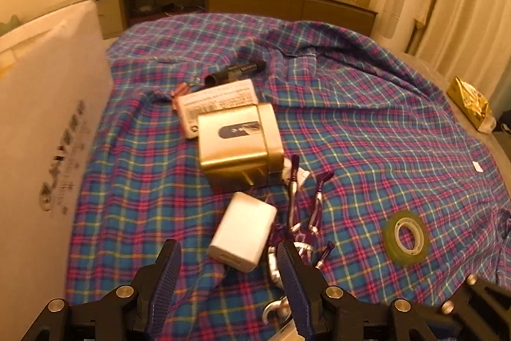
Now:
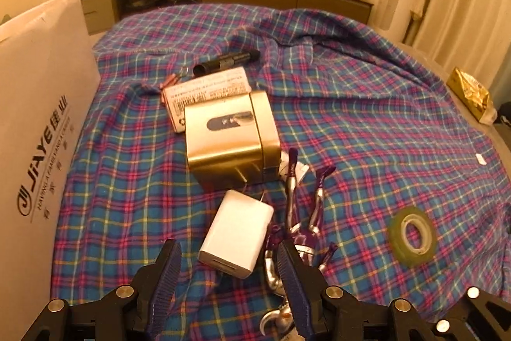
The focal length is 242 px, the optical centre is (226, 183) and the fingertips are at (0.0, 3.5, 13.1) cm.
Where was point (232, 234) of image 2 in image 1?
[238, 232]
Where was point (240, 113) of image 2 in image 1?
[248, 123]
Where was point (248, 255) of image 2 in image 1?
[253, 250]
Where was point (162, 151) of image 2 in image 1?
[174, 155]
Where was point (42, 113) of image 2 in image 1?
[62, 116]
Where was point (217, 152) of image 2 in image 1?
[227, 158]
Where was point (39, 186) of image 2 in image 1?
[59, 184]
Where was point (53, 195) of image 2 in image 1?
[71, 193]
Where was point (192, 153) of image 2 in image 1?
[204, 158]
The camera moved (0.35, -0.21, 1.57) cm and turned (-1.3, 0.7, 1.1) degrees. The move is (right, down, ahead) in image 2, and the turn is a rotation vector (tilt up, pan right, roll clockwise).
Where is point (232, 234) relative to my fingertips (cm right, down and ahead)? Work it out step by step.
In image 1: (238, 232)
Lens distortion: small
With the camera's turn undone = (238, 232) rotated by (1.3, -0.7, -1.1) degrees = (236, 226)
Parallax in y = 226 - 234 = -8 px, too small to triangulate
Depth by eye ~ 12.6 cm
Right of the camera = (x - centre x) * depth / focal length = (232 - 226) * 12.6 / 242 = 0.3 cm
Down from the camera = (y - centre y) * depth / focal length = (234 - 183) * 12.6 / 242 = 2.7 cm
From the fingertips = (right, down, depth) - fingertips = (0.3, 2.7, 12.6) - (0.0, 3.5, 13.1) = (0.3, -0.8, -0.5) cm
Would the fingertips close on that exact spot? yes
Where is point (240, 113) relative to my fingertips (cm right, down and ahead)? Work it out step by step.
In image 1: (248, 123)
Lens distortion: small
With the camera's turn undone = (248, 123) rotated by (1.3, -0.7, -1.1) degrees = (244, 117)
Parallax in x = 244 - 240 = 4 px, too small to triangulate
Depth by eye ~ 13.3 cm
Right of the camera ~ 0.8 cm
Down from the camera ~ -4.0 cm
From the fingertips = (right, down, depth) - fingertips = (0.8, -4.0, 13.3) - (0.0, 3.5, 13.1) = (0.8, -7.5, 0.2) cm
Would the fingertips close on that exact spot? no
